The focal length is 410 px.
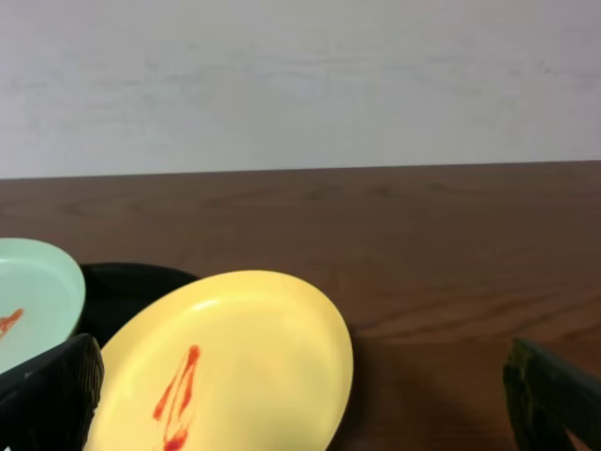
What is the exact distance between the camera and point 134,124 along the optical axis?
577 mm

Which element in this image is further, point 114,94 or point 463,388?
point 114,94

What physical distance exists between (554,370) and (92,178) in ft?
2.198

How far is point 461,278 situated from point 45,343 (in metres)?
0.358

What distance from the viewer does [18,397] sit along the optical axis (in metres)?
0.069

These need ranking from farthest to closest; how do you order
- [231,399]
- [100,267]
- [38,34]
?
[38,34] → [100,267] → [231,399]

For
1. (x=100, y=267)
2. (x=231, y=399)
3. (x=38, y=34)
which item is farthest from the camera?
(x=38, y=34)

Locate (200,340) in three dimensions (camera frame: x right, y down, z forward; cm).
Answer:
(-7.4, 8.5, 30.1)

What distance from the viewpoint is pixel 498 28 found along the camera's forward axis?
521 millimetres

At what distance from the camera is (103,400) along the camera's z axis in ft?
0.873

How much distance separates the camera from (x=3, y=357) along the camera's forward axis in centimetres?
29.9

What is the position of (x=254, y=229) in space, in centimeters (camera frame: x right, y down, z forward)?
(-5.3, 0.5, 47.4)

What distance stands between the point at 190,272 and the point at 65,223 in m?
0.215

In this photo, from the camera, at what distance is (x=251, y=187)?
1.897ft

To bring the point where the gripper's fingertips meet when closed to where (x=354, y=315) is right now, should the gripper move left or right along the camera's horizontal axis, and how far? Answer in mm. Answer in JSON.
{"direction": "right", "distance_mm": 47}

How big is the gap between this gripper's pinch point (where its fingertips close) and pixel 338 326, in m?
0.187

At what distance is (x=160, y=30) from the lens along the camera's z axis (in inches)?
20.24

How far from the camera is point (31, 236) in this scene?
479 millimetres

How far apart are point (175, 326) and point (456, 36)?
49.0 centimetres

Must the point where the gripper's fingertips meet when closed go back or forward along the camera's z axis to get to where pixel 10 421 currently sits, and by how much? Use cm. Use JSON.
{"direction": "back", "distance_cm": 2.8}

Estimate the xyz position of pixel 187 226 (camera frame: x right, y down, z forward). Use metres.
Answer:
(-0.136, 0.001, 0.488)

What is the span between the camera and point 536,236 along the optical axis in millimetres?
443

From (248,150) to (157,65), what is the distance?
16.6 centimetres

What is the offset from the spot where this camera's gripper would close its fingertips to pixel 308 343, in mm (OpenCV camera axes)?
(7, 48, 190)

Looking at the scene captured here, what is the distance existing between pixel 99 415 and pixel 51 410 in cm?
21.6

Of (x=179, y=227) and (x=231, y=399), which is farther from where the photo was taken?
(x=179, y=227)
